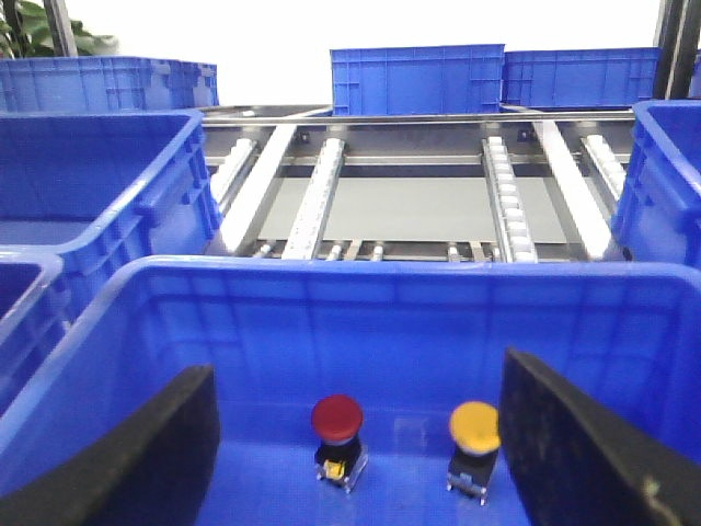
Suppose the dark red domed plastic button at pixel (336,415) leans over sideways onto the yellow domed button at pixel (473,419). Which side of the dark red domed plastic button at pixel (336,415) should be propped, right or left, camera's view? Answer: right
If the yellow domed button at pixel (473,419) were nudged slightly to the right from the camera's view, would the yellow domed button at pixel (473,419) and the dark red domed plastic button at pixel (336,415) end up further apart or closer together? Answer: further apart
